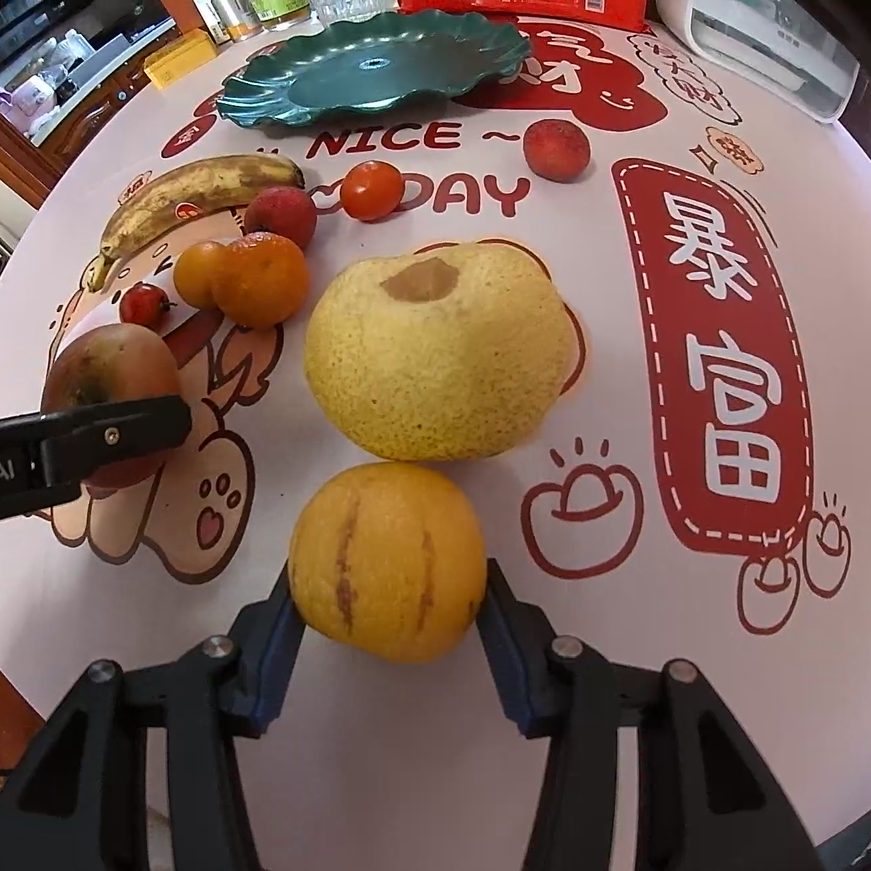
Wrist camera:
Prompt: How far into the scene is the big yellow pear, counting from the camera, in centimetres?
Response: 8.6 centimetres.

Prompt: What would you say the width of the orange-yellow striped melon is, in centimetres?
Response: 5.0 centimetres.

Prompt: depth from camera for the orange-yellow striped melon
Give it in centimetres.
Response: 8.7 centimetres.

